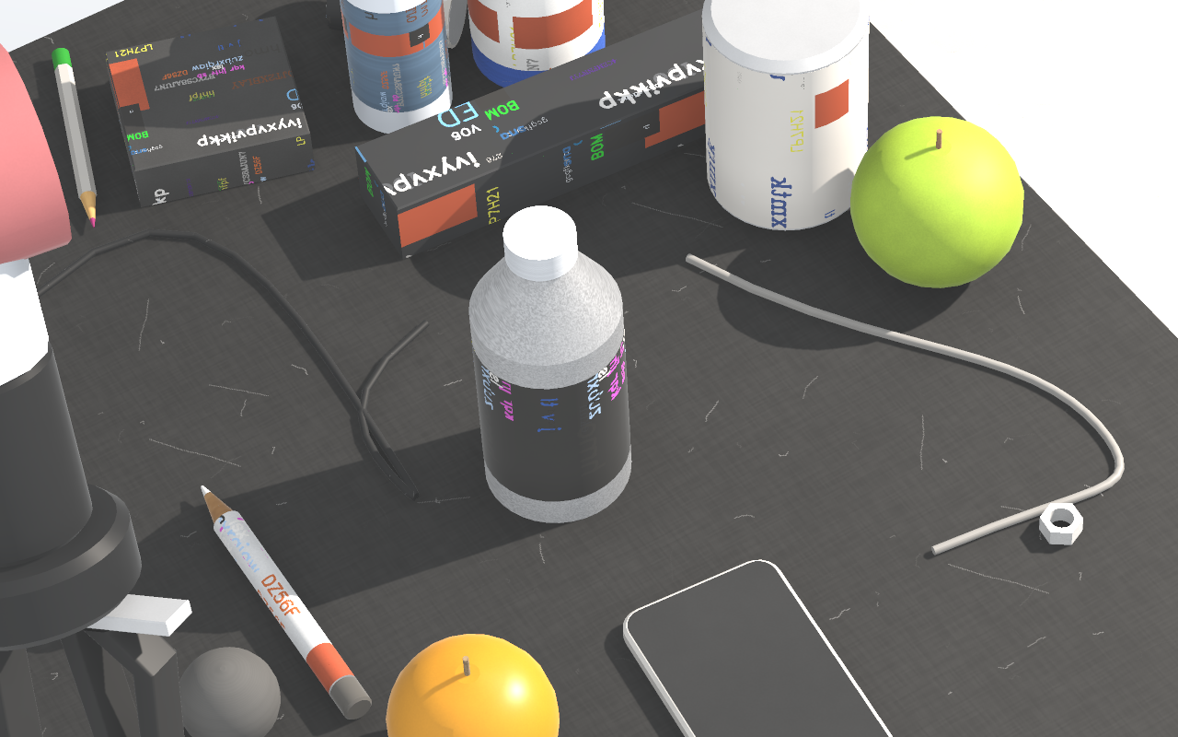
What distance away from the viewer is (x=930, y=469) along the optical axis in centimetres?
171.9

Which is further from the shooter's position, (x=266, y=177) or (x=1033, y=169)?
(x=1033, y=169)

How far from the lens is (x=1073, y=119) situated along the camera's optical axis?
2704mm

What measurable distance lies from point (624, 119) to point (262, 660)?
1.099 feet

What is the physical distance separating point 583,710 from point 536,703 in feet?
0.214

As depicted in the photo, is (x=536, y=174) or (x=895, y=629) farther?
(x=536, y=174)

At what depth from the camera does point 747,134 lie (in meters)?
1.766

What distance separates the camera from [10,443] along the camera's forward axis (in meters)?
1.386

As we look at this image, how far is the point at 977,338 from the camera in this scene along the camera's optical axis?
5.795 ft

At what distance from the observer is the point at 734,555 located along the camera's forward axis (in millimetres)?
1693

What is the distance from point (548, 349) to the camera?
162.7 centimetres

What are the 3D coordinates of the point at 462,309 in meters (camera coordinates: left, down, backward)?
(0.057, -0.027, -1.791)

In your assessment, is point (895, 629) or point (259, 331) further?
point (259, 331)

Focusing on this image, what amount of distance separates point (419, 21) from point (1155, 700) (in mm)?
465

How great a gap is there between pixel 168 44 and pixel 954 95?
0.964m

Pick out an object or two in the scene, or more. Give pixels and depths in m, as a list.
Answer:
- marker (288, 609): 1.669 m

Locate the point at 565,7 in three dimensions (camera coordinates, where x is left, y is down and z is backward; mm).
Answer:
(11, -168, -1840)

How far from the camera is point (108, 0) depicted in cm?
230.9
